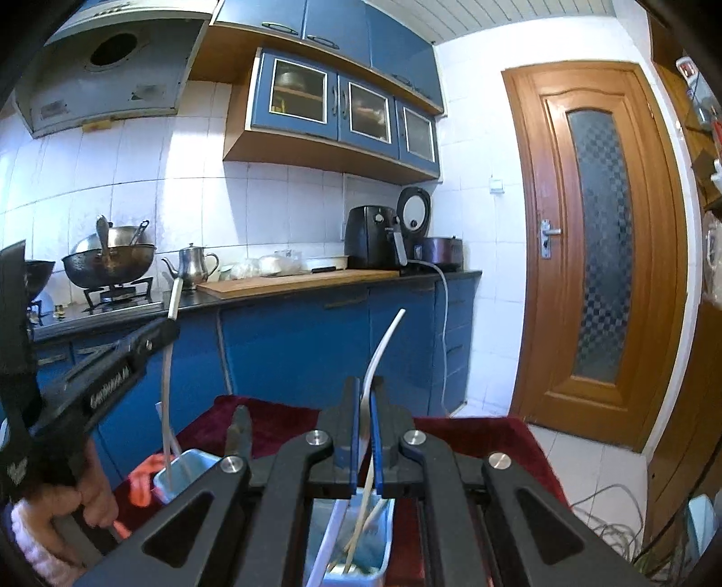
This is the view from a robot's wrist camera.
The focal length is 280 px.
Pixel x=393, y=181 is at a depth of 1502 mm.
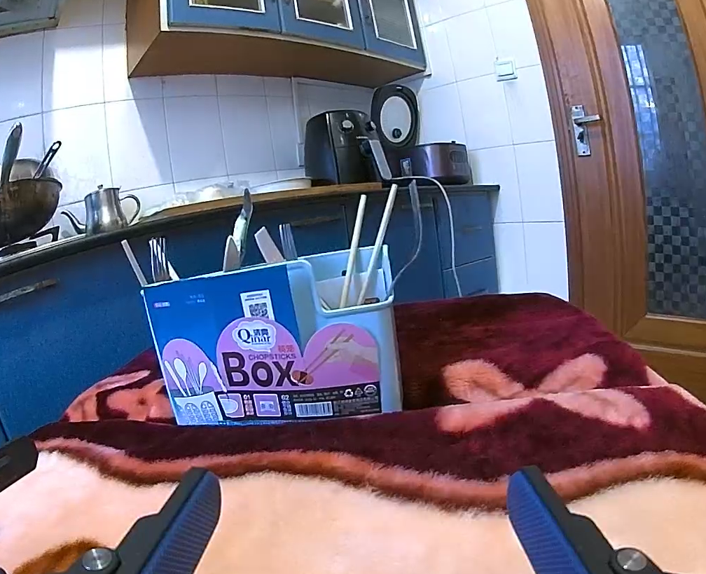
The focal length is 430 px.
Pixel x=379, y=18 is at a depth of 1417 mm.
